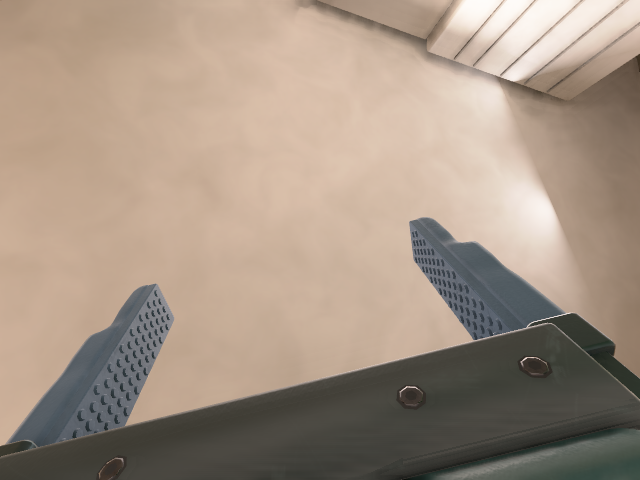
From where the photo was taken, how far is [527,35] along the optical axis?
6.771 feet

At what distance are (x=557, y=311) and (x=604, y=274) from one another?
284.4 cm

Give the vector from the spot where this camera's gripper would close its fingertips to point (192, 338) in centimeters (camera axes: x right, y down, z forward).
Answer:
(-53.7, 41.2, 132.6)

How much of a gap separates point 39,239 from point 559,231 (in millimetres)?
2853

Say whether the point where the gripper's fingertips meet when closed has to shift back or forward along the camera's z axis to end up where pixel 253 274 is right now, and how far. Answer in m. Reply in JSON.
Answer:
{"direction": "forward", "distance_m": 1.469}

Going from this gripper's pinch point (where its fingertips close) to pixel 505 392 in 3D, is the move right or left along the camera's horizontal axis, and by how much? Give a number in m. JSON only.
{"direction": "right", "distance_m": 0.043}

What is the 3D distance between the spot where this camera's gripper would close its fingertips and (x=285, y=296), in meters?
1.51

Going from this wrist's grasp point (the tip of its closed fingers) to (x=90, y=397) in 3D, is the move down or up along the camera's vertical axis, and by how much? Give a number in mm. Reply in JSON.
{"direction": "down", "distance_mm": 30}

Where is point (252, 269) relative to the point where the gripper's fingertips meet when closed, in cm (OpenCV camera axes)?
(-30.7, 12.6, 147.4)

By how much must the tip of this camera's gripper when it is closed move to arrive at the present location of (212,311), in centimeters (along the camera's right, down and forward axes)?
(-46.6, 30.6, 137.7)

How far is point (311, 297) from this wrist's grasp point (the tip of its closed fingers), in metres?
1.54

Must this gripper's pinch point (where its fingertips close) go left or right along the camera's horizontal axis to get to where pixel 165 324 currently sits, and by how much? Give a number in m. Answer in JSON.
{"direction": "left", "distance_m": 0.052}

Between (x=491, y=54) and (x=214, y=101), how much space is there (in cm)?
178.1

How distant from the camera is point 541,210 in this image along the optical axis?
224.8cm

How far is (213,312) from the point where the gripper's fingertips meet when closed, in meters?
1.49

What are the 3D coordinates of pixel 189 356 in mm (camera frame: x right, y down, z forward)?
(-555, 496, 1457)

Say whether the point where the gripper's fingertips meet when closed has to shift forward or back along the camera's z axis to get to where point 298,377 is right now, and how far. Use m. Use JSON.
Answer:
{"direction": "forward", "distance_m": 1.406}

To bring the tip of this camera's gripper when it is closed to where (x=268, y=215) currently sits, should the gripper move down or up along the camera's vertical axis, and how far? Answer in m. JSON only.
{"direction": "up", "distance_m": 0.136}

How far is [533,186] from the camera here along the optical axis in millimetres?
2284

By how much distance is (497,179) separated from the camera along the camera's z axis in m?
2.21
